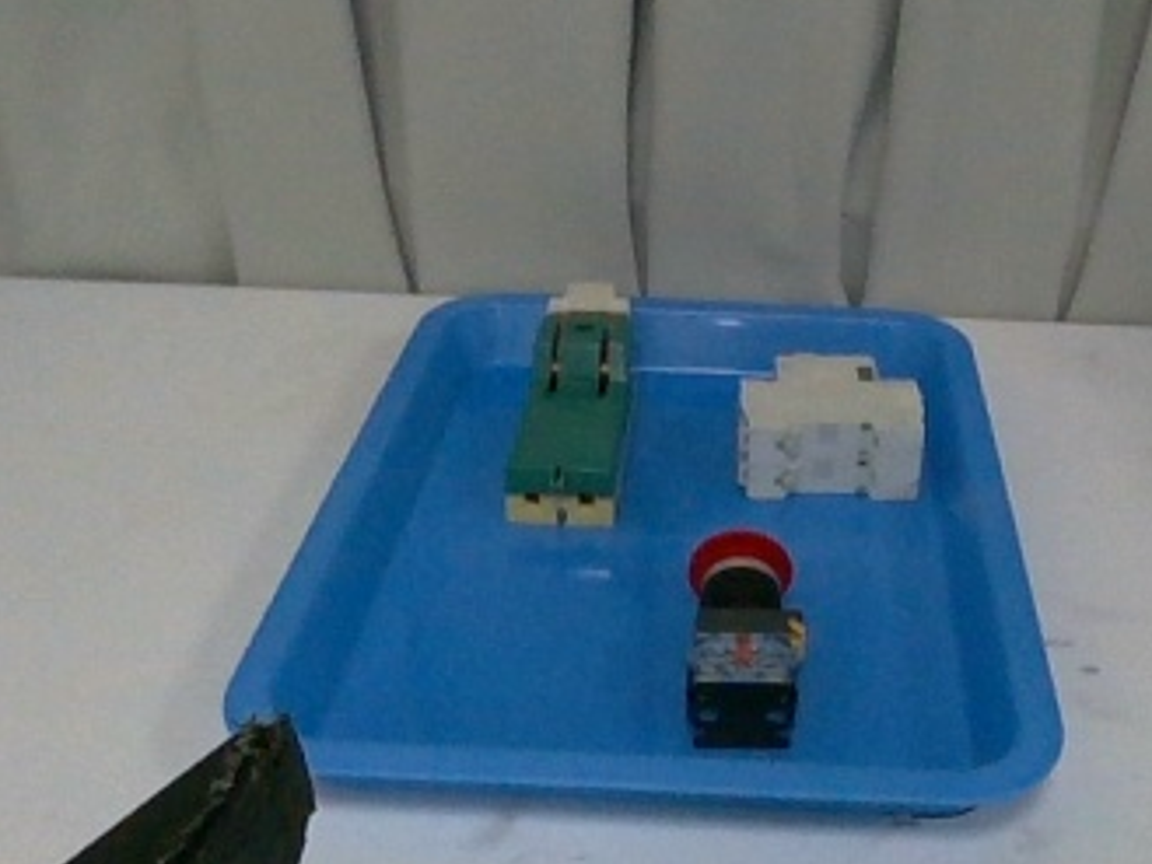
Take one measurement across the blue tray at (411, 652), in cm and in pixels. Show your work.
Real span ≈ 25.7 cm
Edges: (311, 532), (1024, 568)
Span in pixels = √((1024 − 311)² + (568 − 532)²) = 714 px
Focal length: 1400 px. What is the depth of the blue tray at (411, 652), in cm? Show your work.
Depth = focal length × real span ÷ span in pixels = 1400 × 25.7 ÷ 714 = 50.4 cm
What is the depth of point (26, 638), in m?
0.505
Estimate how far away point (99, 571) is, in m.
0.540
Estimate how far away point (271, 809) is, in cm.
9.4
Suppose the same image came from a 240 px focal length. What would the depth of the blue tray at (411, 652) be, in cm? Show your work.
Depth = focal length × real span ÷ span in pixels = 240 × 25.7 ÷ 714 = 8.6 cm
